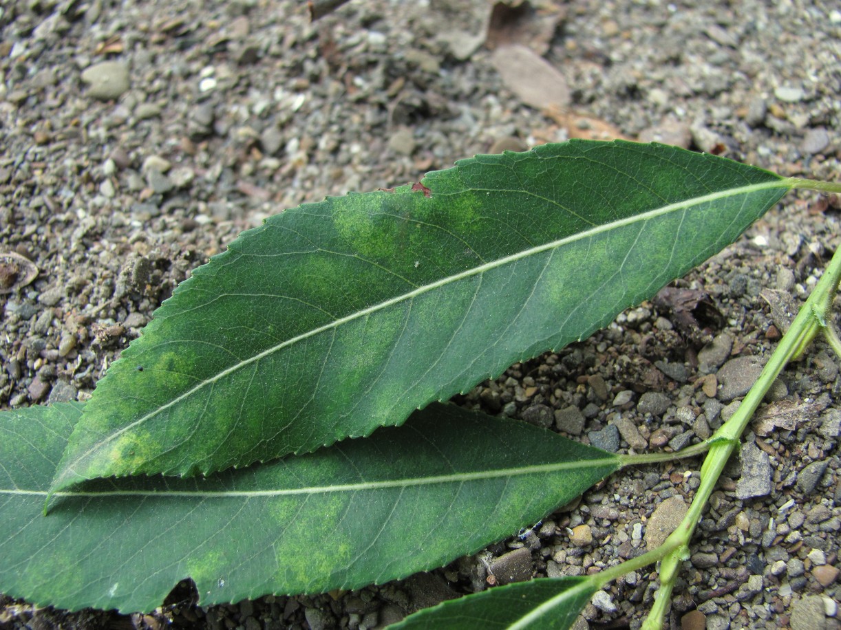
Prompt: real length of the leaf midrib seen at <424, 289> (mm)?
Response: 108

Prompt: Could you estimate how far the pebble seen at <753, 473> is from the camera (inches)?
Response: 5.4

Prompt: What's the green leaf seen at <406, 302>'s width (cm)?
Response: 2.9

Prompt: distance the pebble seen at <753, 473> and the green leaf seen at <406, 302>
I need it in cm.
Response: 5.4

